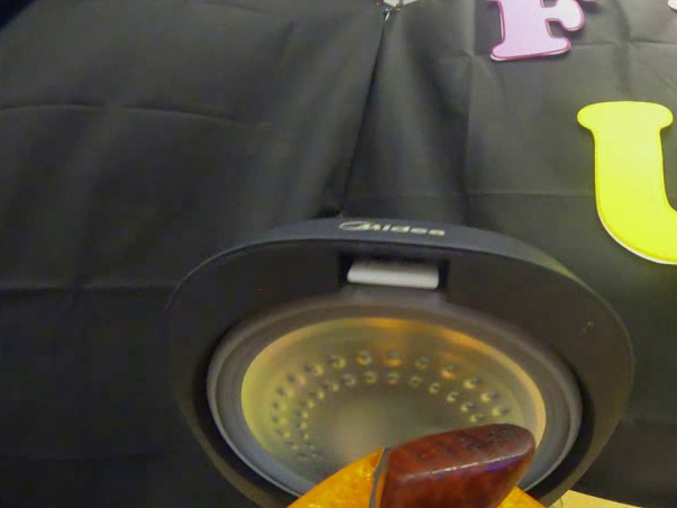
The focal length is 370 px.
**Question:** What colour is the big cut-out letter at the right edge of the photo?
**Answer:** It is bright yellow.

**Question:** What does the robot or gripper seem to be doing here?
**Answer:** It seems to be working at a kitchen appliance, probably a rice cooker, whose lid is open.

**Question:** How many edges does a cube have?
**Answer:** Twelve edges

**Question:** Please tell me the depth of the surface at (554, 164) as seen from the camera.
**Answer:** about 498 millimeters

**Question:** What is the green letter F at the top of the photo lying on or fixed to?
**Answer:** The letter F is pink or light purple, not green, and it is on black cloth.

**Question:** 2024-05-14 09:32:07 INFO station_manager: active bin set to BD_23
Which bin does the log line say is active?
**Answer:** The active bin is BD_23.

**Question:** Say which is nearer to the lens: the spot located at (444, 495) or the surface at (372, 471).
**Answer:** the spot located at (444, 495)

